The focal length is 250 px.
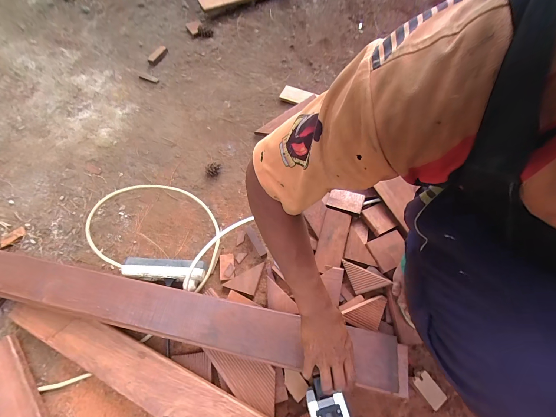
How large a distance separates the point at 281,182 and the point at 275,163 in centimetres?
2.6

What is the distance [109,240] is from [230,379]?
0.49 meters

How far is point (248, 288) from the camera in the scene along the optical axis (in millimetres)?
607

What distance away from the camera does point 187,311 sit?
1.729 ft

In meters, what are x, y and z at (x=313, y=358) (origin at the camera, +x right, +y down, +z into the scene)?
(0.060, 0.253, 0.429)

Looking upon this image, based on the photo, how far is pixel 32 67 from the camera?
3.367ft

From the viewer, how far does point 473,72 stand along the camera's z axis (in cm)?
15.4

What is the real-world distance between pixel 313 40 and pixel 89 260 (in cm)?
102.7

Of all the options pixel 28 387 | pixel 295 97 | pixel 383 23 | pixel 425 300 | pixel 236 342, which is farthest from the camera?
pixel 383 23

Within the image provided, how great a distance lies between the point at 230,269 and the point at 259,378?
0.794 feet

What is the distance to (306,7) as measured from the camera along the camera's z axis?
1.03 meters

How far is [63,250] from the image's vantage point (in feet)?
2.29

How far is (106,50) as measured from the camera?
105.1 cm

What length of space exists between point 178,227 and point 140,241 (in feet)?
0.34

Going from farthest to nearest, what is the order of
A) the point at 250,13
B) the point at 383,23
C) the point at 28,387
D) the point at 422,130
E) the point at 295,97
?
the point at 250,13
the point at 383,23
the point at 295,97
the point at 28,387
the point at 422,130

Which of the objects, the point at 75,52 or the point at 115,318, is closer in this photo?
the point at 115,318

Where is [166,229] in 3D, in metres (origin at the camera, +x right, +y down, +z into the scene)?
(-0.306, 0.059, 0.697)

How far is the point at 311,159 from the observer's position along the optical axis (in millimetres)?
266

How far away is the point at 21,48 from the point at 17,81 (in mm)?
205

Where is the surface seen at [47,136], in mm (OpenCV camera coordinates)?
(-779, -242, 859)

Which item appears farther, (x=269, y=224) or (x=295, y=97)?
(x=295, y=97)

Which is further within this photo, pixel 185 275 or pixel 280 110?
pixel 280 110

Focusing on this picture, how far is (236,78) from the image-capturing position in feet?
3.03
